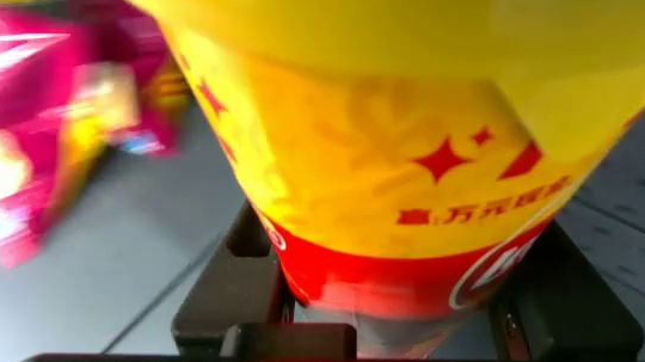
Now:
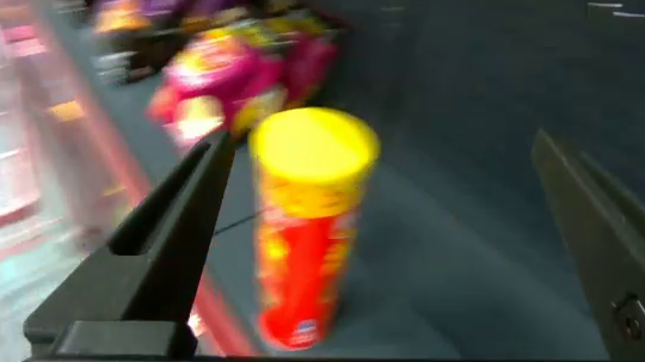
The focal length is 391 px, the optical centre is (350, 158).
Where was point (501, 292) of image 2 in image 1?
out of view
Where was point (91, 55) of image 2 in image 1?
out of view
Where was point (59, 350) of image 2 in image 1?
on the gripper
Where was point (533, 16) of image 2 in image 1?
out of view
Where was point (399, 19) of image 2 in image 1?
out of view
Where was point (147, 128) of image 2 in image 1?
out of view
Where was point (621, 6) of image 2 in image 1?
out of view
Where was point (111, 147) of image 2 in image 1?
out of view
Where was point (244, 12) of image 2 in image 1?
out of view
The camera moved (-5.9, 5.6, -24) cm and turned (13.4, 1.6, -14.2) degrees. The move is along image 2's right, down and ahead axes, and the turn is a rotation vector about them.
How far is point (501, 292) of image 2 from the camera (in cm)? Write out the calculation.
In image 1: out of view, so can't triangulate
Estimated depth ≈ 42.5 cm
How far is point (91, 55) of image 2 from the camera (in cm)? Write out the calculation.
In image 1: out of view, so can't triangulate
Estimated depth ≈ 71.5 cm
